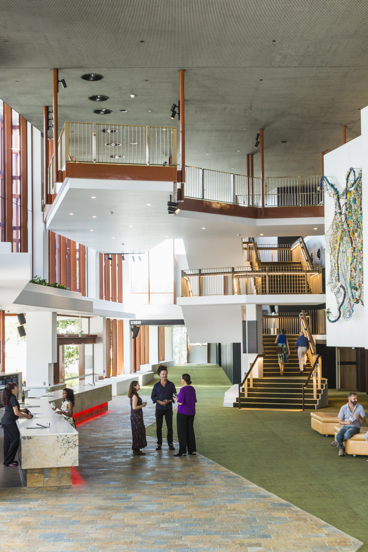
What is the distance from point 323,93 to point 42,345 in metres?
11.0

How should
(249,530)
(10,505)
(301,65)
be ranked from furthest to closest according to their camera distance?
1. (301,65)
2. (10,505)
3. (249,530)

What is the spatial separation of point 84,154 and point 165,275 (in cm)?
1683

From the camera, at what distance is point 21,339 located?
794 inches

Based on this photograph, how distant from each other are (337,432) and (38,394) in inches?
359

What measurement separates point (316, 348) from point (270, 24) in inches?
626

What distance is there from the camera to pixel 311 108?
48.7 ft

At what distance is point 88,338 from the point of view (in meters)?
24.2

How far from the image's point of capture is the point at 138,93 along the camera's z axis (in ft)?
45.3

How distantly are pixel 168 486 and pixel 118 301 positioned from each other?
2455 cm

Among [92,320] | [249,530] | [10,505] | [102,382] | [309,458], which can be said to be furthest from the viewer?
[92,320]

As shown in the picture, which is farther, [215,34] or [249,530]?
[215,34]

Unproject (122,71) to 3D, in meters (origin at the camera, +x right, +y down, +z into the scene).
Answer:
(-1.43, -4.75, 12.70)

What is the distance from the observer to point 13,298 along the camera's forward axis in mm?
12110

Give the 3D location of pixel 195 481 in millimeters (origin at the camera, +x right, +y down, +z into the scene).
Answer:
(174, 3116, 8053)

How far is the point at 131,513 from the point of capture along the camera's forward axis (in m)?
6.58

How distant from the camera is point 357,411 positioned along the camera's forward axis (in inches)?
392

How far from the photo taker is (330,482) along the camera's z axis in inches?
314

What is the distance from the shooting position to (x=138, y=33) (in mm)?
11004

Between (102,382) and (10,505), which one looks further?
(102,382)

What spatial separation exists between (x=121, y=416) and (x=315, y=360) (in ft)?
22.2

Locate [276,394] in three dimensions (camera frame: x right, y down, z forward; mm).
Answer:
(3054, 3926, 17696)

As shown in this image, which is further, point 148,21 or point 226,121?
point 226,121
